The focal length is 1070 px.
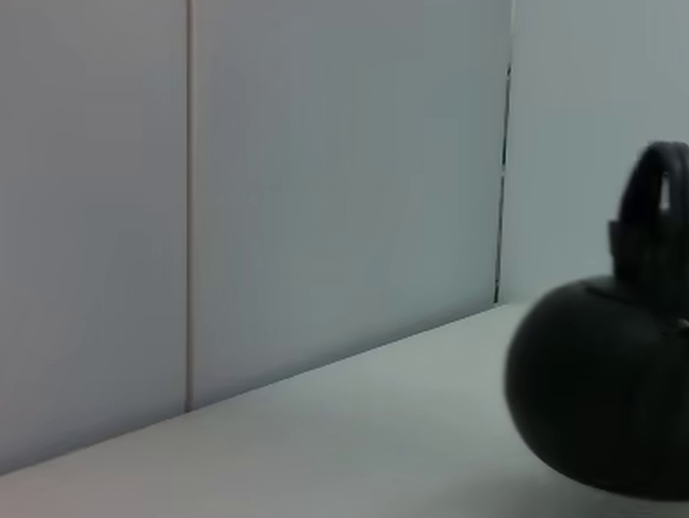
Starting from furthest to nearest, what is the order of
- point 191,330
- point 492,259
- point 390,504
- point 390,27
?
point 492,259
point 390,27
point 191,330
point 390,504

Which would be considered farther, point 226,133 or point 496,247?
point 496,247

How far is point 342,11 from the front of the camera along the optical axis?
73.3 cm

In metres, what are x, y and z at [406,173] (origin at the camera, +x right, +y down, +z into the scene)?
(0.047, -0.066, 0.822)

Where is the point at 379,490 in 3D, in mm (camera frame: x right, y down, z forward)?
(18, 116, 538)

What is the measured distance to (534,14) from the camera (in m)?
0.92

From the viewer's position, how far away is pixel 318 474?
559 millimetres

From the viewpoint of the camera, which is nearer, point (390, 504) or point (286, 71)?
point (390, 504)

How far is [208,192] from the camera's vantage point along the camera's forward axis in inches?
25.69

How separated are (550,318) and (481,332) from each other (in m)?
0.43

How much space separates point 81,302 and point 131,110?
108 millimetres

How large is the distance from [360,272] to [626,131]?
10.63 inches

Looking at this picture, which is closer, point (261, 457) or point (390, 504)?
point (390, 504)

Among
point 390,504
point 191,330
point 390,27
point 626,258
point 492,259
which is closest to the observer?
point 626,258

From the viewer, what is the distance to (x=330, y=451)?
1.941ft

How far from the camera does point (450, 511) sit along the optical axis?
1.687 feet

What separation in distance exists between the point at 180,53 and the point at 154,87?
1.09 inches

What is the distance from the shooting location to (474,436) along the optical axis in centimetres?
61.9

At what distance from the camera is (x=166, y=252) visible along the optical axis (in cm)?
63.1

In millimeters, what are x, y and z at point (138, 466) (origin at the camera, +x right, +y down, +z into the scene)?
(-107, 109, 572)

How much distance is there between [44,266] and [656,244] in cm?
31.4

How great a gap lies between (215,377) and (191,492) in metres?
0.15

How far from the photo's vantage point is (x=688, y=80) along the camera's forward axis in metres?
0.85
